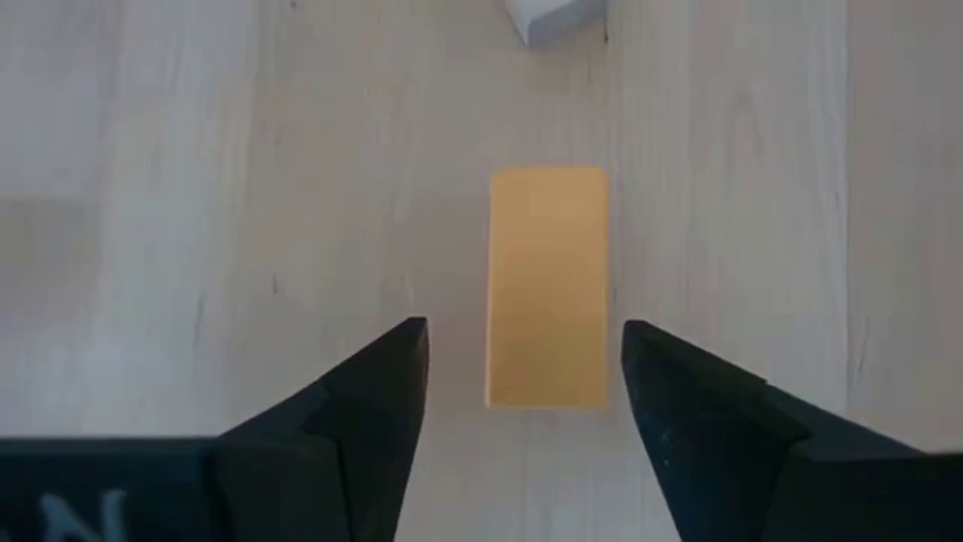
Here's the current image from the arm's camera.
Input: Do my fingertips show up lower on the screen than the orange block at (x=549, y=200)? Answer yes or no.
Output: yes
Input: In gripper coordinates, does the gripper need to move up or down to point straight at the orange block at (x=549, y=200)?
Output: up
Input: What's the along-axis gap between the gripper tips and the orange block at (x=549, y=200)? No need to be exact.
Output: around 1 in
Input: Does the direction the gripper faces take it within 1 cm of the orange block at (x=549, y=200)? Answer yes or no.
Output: no
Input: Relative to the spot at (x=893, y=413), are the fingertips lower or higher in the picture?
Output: higher
